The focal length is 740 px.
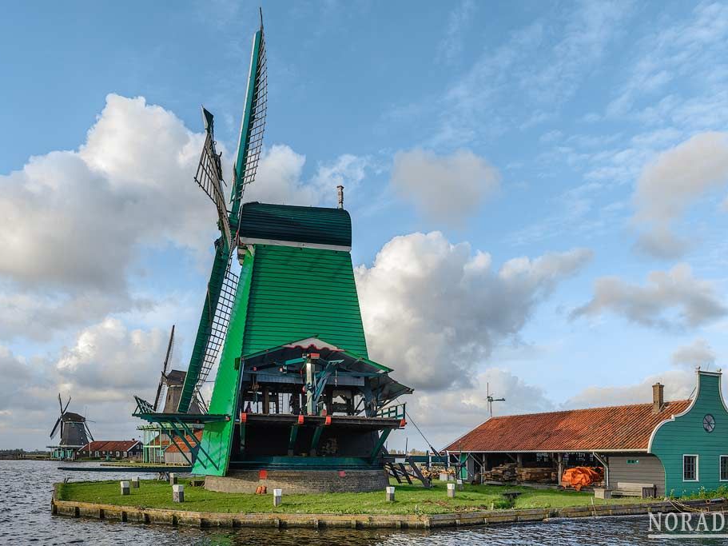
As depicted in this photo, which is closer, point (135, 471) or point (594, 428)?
point (594, 428)

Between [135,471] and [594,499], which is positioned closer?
[594,499]

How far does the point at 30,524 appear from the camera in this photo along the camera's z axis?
2860cm

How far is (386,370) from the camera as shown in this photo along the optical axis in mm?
34978

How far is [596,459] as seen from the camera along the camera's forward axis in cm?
3616

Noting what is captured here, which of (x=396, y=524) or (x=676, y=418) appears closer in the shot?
(x=396, y=524)

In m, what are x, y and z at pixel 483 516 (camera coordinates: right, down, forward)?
(4.17, 8.52, 25.94)

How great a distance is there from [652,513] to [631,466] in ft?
14.2

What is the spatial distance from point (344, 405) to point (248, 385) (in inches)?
224

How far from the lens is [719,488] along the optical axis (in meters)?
33.7

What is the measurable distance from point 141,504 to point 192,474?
385 inches

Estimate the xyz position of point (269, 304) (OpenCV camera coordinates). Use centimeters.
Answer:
(-462, 157, 3612)

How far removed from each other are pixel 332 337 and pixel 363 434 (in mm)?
5201

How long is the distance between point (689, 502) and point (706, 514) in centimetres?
125

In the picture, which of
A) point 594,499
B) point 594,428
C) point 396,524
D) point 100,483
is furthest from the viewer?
point 100,483

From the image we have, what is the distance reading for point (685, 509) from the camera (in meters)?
30.1

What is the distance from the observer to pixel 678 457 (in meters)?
32.8

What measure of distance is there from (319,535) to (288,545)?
224cm

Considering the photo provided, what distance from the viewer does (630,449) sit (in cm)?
3272

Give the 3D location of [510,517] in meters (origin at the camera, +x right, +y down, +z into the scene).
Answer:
(5.20, 8.71, 26.36)

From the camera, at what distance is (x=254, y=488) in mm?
32211

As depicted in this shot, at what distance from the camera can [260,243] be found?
37677 millimetres

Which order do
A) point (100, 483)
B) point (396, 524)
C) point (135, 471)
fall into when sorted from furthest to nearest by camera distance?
1. point (135, 471)
2. point (100, 483)
3. point (396, 524)
